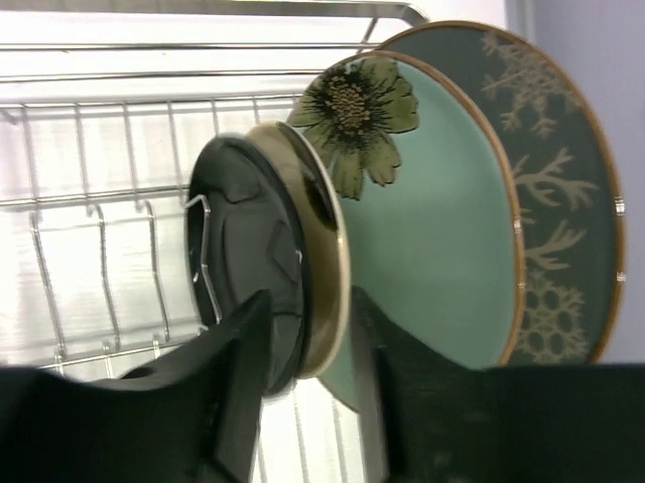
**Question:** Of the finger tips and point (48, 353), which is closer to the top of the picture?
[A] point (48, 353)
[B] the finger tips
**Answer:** B

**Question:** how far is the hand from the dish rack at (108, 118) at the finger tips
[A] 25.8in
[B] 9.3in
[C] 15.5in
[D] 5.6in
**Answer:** B

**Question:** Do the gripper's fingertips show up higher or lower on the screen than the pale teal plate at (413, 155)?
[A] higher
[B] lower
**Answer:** B

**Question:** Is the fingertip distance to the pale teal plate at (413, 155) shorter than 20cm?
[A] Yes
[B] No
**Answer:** A

